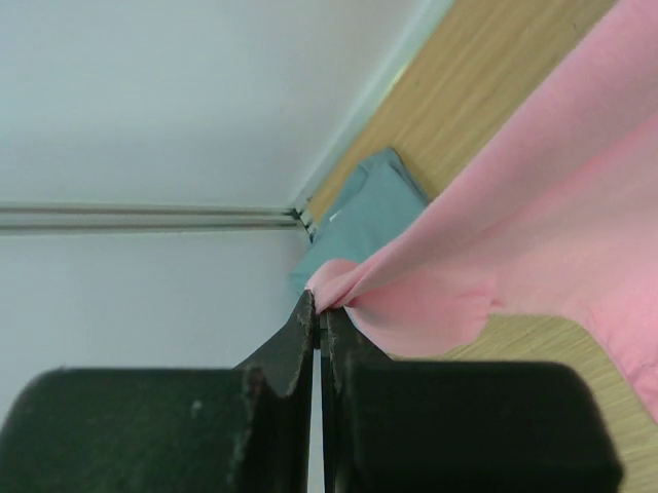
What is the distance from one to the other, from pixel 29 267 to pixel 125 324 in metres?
0.12

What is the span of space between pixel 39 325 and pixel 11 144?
0.630 ft

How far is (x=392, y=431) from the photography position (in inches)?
1.21

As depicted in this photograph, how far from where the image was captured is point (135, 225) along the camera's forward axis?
1.827ft

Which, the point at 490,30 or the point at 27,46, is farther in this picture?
the point at 490,30

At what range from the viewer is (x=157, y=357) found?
0.47m

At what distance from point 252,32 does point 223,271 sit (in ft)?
1.06

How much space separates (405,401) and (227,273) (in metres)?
0.59

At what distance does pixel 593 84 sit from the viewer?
0.18 meters

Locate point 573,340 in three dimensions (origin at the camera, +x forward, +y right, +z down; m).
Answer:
(0.399, 0.243, 0.092)

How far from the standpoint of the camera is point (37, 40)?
35.4cm

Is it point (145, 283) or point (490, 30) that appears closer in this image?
point (490, 30)

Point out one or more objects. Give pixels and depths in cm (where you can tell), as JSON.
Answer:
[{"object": "pink t-shirt", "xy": [535, 205]}, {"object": "folded grey-blue t-shirt", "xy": [360, 216], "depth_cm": 52.5}]

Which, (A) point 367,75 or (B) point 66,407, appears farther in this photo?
(A) point 367,75

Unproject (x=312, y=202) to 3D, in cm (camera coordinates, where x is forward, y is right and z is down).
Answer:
(69.2, -3.1, -7.9)

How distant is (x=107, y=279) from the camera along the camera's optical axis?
0.49m

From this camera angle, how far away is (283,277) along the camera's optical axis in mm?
661

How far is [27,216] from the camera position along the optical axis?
470 mm
